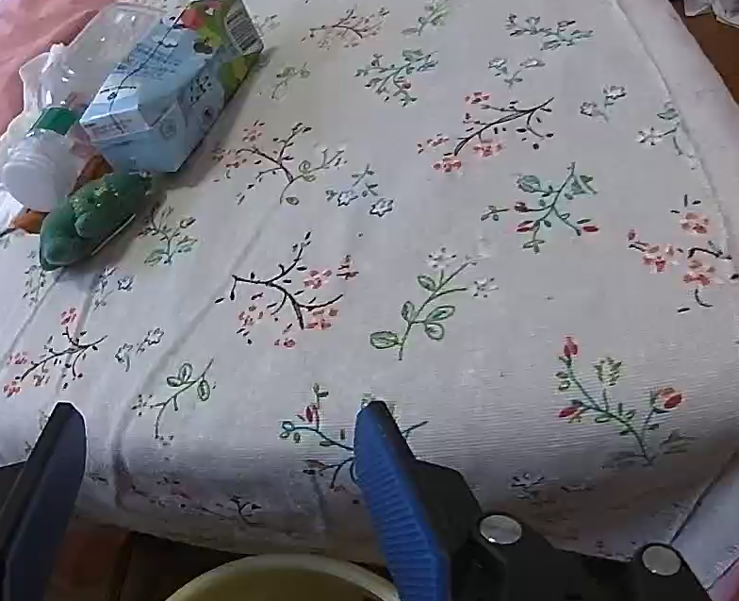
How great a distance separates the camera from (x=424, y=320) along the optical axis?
7.38 inches

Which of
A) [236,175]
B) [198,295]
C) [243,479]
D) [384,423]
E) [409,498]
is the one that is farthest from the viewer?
[236,175]

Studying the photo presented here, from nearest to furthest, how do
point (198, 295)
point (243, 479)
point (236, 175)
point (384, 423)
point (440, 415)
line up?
point (384, 423)
point (440, 415)
point (243, 479)
point (198, 295)
point (236, 175)

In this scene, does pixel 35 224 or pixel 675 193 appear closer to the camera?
pixel 675 193

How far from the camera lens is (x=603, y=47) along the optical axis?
0.777ft

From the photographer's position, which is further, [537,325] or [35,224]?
[35,224]

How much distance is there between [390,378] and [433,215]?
0.067m

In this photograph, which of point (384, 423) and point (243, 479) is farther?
point (243, 479)

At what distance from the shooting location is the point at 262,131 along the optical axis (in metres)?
0.289

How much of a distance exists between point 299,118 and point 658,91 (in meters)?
0.177

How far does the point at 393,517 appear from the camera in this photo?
0.097 metres

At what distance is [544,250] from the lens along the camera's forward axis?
0.614 feet

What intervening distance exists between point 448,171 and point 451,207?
19mm

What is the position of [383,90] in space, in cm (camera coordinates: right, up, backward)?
(1.0, 10.3, -27.7)

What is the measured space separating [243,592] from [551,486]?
266 mm

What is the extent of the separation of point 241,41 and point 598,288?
0.833 feet

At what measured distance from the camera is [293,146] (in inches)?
10.70

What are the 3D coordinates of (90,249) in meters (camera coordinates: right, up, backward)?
(-0.136, 0.025, -0.261)

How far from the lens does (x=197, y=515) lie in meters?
0.227

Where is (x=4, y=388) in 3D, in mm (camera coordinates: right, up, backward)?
(-166, -44, -229)

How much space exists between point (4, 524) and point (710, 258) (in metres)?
0.191

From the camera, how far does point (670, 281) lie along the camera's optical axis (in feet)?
0.532

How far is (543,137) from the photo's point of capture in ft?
0.717
